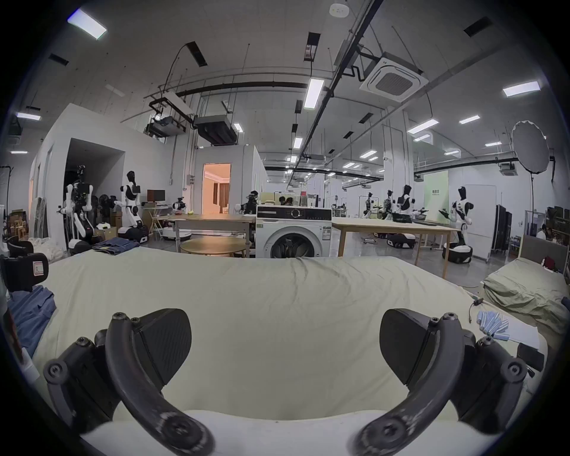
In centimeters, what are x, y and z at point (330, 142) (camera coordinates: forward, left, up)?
(840.0, -253.7, 478.1)

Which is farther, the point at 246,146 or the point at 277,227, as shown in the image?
the point at 246,146

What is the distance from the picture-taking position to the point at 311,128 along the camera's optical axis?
5502 millimetres

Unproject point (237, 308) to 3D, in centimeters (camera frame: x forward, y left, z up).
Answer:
(41.7, 12.8, -21.9)

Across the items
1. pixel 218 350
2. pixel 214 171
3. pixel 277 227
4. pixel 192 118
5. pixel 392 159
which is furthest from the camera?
pixel 214 171

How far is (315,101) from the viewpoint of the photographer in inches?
129.42

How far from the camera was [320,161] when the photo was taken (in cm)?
798.9

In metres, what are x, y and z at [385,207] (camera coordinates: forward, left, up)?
(4.766, -3.202, 0.652)

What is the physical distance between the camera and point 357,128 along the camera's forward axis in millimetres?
7441

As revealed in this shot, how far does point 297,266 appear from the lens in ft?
2.562

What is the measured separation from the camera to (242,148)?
19.265 ft

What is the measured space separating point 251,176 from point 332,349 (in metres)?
6.314

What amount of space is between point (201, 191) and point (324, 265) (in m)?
6.387

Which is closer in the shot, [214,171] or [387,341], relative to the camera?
[387,341]

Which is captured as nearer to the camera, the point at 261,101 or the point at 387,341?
the point at 387,341

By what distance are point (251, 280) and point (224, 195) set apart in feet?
21.892

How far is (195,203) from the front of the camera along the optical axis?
19.489ft

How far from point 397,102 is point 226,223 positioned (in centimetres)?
726.8

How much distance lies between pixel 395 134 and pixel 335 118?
294.4 cm

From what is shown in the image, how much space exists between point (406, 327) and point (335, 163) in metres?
9.073

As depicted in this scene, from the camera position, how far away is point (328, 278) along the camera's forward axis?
0.633 meters

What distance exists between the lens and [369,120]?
636.4cm

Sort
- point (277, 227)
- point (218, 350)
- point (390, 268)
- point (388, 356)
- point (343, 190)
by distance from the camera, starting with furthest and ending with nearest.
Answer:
point (343, 190)
point (277, 227)
point (390, 268)
point (218, 350)
point (388, 356)
